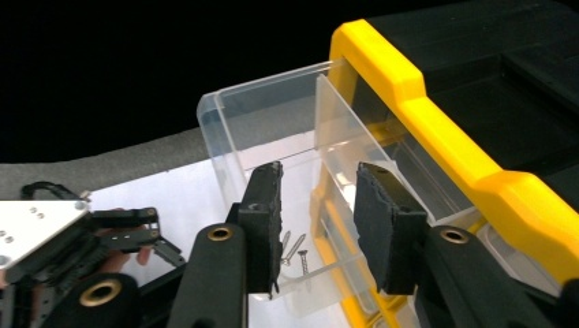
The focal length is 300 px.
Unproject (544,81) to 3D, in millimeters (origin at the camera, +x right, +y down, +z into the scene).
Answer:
(123, -40, 142)

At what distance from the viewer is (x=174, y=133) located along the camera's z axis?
1226 mm

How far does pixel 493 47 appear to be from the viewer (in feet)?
0.523

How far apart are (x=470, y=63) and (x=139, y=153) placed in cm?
131.8

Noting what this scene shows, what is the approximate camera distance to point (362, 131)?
0.159 m

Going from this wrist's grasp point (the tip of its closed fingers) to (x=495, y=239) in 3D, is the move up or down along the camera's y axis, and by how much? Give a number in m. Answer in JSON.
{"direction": "down", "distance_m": 0.021}

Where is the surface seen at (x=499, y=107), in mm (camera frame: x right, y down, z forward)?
(102, -27, 143)

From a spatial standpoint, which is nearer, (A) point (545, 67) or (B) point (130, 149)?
(A) point (545, 67)

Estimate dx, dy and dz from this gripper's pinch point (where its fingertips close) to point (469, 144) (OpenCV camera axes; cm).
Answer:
(6.9, -1.5, 1.5)

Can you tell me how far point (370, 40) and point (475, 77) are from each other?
0.191 ft

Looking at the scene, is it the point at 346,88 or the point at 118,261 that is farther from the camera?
the point at 118,261

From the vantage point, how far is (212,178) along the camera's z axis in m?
0.484

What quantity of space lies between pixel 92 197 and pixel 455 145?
51.3 cm

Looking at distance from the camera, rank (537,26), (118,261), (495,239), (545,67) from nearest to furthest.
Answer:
(495,239) < (545,67) < (537,26) < (118,261)

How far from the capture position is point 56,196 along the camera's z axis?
0.804ft

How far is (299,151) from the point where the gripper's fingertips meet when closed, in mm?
127

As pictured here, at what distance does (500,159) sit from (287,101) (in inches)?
4.73

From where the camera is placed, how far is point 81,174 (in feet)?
3.948

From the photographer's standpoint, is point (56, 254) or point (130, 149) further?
point (130, 149)

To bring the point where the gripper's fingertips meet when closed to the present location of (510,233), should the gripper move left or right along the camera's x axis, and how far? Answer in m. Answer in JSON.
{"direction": "right", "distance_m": 0.071}

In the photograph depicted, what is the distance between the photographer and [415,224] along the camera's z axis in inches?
2.94

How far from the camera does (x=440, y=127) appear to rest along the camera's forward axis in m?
0.134

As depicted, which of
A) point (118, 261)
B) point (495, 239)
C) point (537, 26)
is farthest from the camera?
point (118, 261)

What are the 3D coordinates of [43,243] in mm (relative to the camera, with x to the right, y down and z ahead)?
(-174, 57, 209)

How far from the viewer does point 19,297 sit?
0.231 m

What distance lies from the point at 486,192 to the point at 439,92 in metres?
0.061

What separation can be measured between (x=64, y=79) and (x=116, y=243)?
34.89 inches
